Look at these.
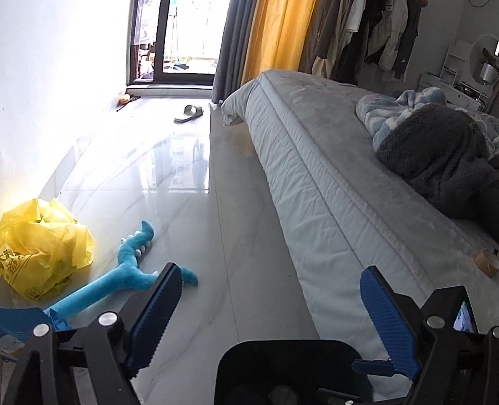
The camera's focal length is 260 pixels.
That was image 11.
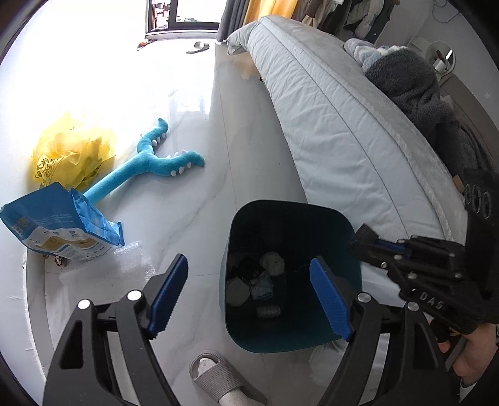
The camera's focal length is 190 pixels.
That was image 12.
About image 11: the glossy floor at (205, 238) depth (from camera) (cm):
83.9
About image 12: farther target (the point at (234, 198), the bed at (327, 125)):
point at (234, 198)
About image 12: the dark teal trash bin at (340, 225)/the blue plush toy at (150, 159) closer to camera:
dark teal trash bin
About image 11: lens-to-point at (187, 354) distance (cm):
53.7
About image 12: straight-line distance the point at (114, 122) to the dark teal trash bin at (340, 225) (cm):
89.5
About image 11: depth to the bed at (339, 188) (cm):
45.2
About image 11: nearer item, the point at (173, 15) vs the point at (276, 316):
point at (276, 316)
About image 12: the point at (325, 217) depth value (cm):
31.8
